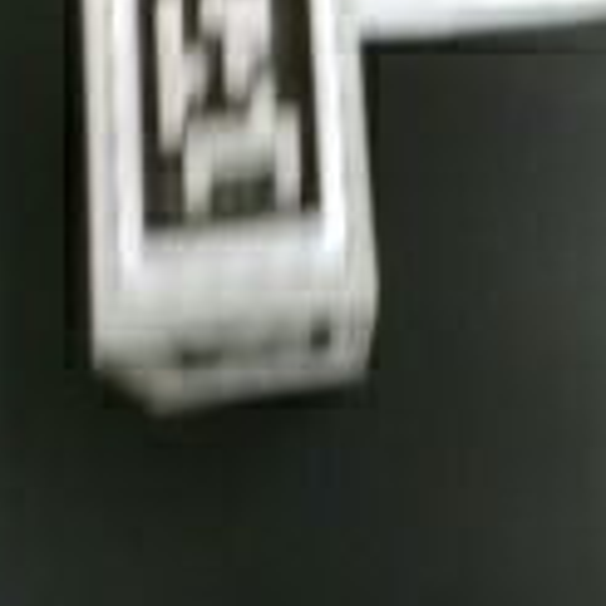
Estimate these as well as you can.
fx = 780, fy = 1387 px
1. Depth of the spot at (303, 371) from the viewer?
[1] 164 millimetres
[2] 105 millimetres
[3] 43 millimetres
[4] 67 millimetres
2
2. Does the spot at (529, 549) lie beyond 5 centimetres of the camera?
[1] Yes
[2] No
1
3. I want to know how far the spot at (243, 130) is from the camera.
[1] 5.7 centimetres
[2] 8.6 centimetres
2
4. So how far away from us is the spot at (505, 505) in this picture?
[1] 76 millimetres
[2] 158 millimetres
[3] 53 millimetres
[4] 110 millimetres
4
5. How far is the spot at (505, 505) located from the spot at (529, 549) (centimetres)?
0.5 centimetres
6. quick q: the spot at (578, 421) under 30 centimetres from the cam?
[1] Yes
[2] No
1
